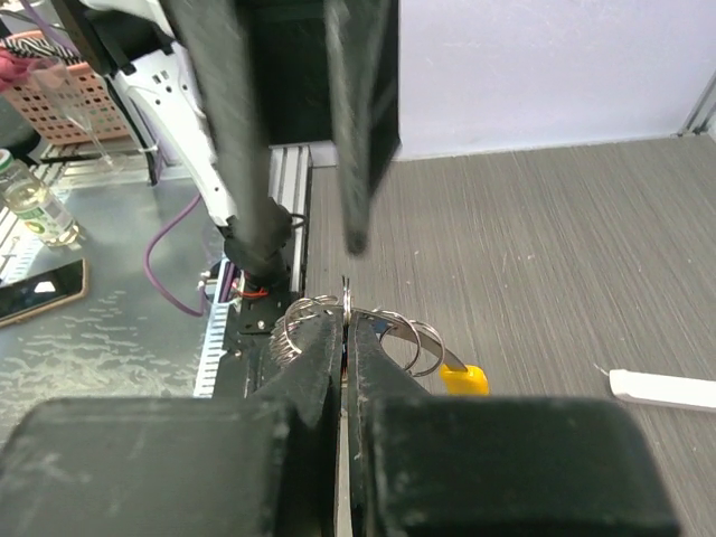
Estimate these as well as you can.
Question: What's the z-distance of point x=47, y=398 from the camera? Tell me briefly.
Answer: 57.7 cm or so.

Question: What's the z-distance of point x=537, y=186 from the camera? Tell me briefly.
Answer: 72.7 cm or so.

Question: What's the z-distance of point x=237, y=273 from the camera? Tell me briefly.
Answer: 67.7 cm or so.

